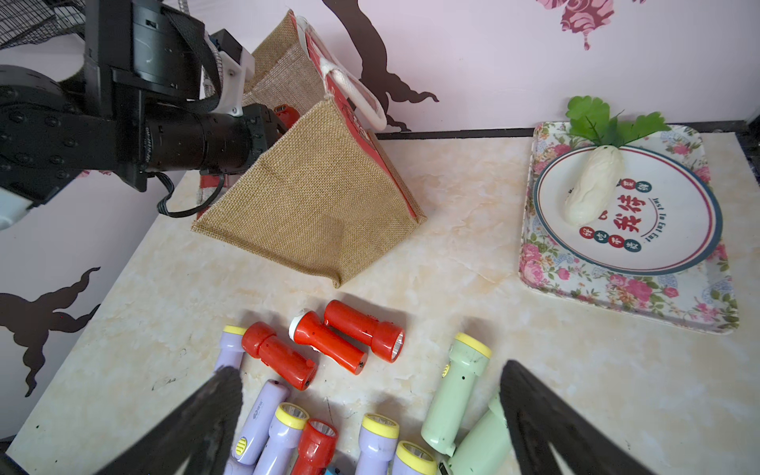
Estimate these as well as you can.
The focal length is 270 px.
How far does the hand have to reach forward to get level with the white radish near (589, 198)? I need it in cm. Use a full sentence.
Depth-wise, along the approach, the white radish near (589, 198) lies in front of the fingers by 28.0cm.
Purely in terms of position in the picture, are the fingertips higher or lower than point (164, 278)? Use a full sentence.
The fingertips are lower in the picture.
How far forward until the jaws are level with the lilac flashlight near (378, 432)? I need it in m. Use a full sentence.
The gripper's remaining advance to be level with the lilac flashlight near (378, 432) is 0.114m.
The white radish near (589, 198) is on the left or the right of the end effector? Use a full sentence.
To center on the white radish near (589, 198), the arm must translate right.
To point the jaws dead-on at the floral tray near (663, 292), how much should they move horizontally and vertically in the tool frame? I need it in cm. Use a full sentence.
The alignment correction needed for the floral tray near (663, 292) in the tool frame is 36.5cm to the right and 12.8cm down.
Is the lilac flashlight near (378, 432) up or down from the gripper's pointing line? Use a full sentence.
In the gripper's frame, pointing straight at the lilac flashlight near (378, 432) requires the gripper to move down.
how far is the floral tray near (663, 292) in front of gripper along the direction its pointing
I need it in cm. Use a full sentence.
The axial distance from the jaws to the floral tray near (663, 292) is 20.4cm.
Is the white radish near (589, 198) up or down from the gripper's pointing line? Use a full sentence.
For pointing at the white radish near (589, 198), the required vertical shift in the gripper's own frame is down.
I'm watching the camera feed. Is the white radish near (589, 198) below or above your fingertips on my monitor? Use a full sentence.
In the photo, the white radish near (589, 198) is above the fingertips.
